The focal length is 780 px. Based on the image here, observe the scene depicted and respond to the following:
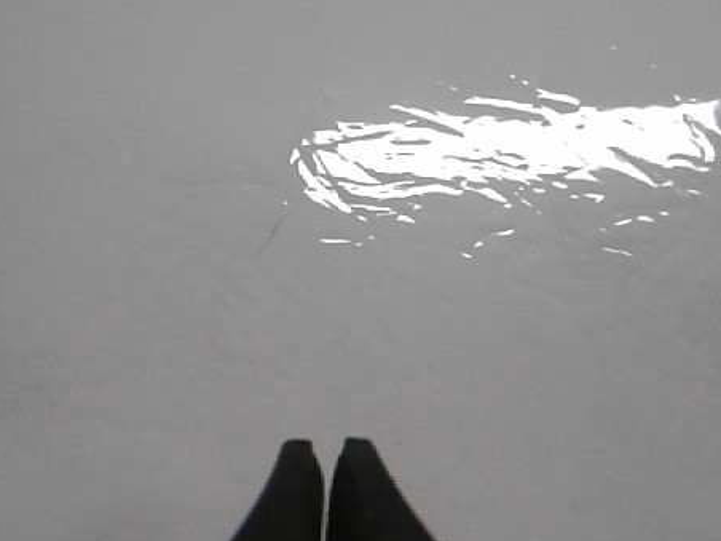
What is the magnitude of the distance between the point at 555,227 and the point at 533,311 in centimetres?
3.6

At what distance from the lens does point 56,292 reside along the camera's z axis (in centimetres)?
28.1

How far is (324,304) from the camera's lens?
11.26 inches

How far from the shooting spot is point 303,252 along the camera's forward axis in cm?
29.3

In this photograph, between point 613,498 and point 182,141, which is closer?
point 613,498

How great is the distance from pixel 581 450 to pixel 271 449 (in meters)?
0.105

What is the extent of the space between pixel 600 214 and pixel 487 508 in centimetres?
11.9

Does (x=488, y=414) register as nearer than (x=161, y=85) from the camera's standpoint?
Yes

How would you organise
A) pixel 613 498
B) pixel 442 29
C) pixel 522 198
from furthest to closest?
pixel 442 29 > pixel 522 198 > pixel 613 498

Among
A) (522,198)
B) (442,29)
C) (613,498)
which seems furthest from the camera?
(442,29)

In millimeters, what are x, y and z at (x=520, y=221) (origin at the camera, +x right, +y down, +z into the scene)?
(61, -19, 302)

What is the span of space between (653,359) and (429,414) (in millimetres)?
82

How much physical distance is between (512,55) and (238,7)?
0.381ft

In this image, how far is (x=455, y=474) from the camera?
26.7 centimetres

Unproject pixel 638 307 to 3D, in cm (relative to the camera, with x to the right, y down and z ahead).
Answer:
(10.1, 1.3, 29.2)

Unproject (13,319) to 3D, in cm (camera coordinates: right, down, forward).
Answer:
(-12.4, 1.8, 27.6)

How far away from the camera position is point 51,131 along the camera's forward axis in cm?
30.4

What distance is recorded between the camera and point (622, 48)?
33.3cm

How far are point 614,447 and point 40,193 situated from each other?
8.93 inches

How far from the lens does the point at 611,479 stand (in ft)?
0.884

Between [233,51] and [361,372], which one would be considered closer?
[361,372]

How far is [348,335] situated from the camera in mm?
282

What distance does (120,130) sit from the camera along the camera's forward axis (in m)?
0.306
